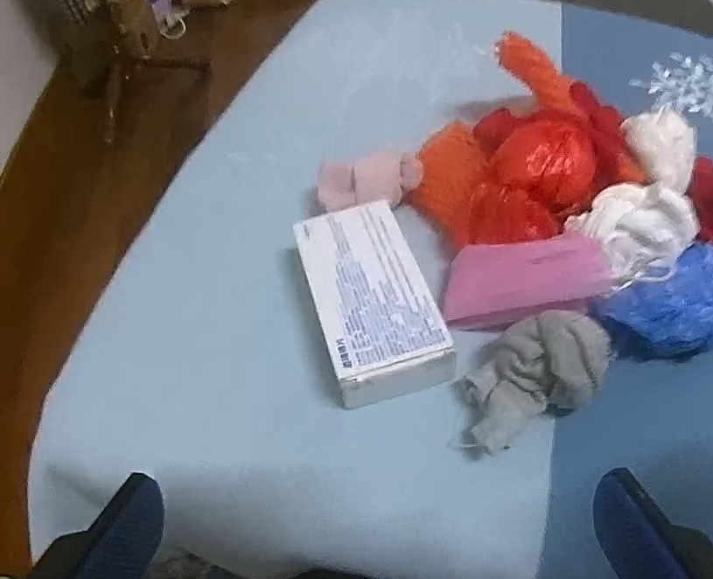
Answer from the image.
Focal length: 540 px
Question: Say the depth of the blue table seen at (220, 355). Measure in m.
Answer: Maybe 0.288 metres.

Question: The spot at (710, 477) — depth (m)?
Answer: About 0.212 metres from the camera.

Question: How far back from the lens is the spot at (711, 3) (m)?
Answer: Estimated at 0.722 metres.

Question: By how much does the camera's distance to the spot at (227, 27) exceed its distance to the spot at (698, 88) (m)?
Answer: About 1.349 metres.

Question: Which one is closer to the lens, the spot at (373, 130) or the spot at (57, 224), in this image?
Answer: The spot at (373, 130) sits closer.

